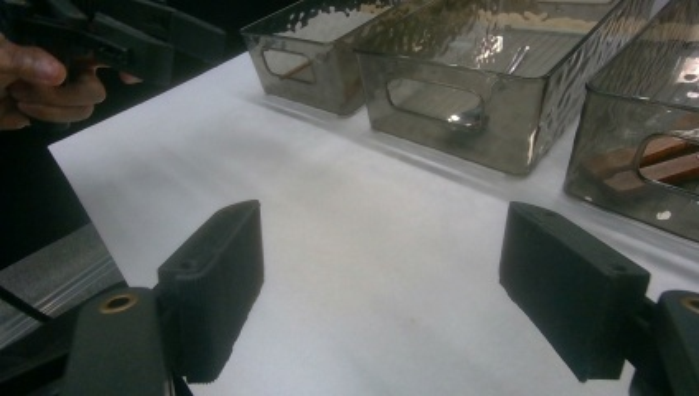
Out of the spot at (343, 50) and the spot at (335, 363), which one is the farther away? spot at (343, 50)
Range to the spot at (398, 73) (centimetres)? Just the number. 27.1
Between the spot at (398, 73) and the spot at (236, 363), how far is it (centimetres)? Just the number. 22.3
